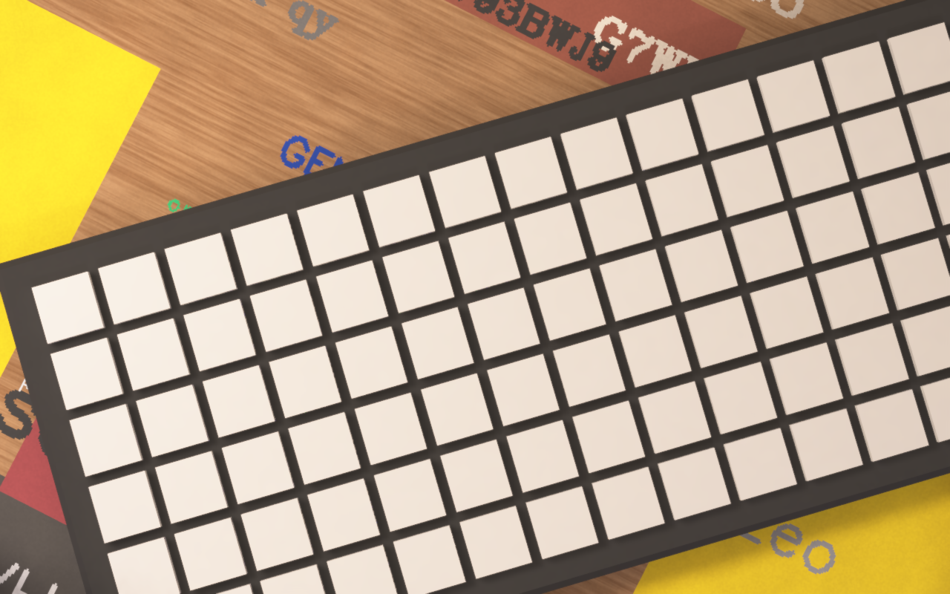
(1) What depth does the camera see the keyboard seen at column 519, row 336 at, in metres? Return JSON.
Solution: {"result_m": 0.619}
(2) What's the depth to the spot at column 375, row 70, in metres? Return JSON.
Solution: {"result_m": 0.639}
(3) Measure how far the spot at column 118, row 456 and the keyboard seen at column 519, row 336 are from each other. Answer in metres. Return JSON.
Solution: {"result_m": 0.115}
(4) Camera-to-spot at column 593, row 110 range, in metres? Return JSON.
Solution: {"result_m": 0.625}
